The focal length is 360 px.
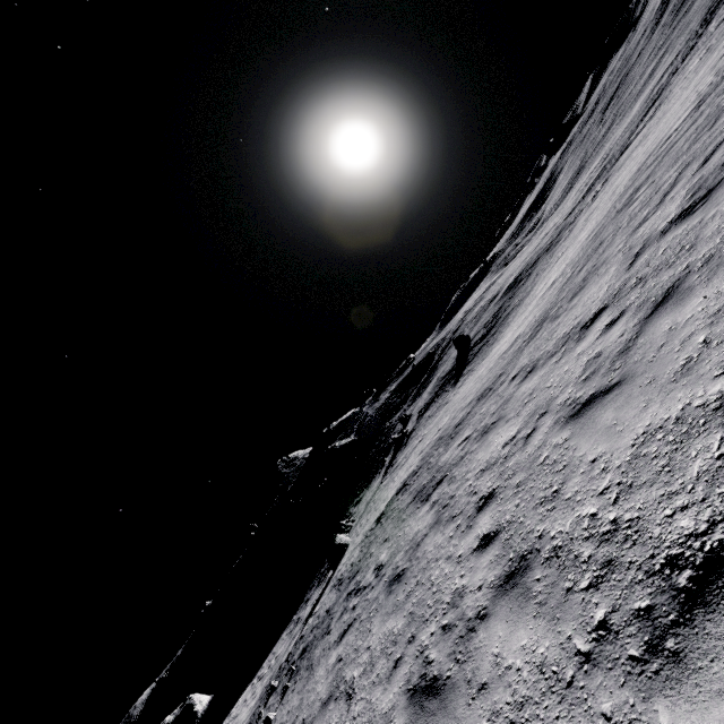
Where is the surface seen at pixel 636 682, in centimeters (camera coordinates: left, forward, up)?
(-167, 220, -195)

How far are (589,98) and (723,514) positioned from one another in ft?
346

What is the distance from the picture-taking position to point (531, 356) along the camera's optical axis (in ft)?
32.1

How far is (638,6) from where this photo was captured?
65625 mm

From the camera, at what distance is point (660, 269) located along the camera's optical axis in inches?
223

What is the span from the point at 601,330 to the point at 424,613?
5.51 m

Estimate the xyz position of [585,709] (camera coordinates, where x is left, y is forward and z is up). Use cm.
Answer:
(-147, 238, -229)

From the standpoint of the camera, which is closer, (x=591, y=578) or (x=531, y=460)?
(x=591, y=578)

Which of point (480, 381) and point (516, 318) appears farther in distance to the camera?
point (516, 318)

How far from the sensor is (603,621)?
2674 mm

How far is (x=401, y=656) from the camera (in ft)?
17.8

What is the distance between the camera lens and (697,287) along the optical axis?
436 cm

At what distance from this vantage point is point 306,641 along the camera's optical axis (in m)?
14.5

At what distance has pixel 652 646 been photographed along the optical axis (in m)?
2.25

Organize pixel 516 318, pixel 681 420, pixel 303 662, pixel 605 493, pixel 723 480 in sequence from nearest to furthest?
1. pixel 723 480
2. pixel 681 420
3. pixel 605 493
4. pixel 303 662
5. pixel 516 318

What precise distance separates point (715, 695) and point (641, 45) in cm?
6596

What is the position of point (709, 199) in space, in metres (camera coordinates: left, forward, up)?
(-5.42, 5.64, 2.53)

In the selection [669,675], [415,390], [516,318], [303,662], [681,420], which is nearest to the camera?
[669,675]

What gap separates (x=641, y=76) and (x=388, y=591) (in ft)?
158

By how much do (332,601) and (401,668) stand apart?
11001 millimetres

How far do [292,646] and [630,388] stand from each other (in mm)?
20611

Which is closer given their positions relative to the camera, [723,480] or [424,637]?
[723,480]

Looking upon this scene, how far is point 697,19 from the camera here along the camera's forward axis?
982 inches
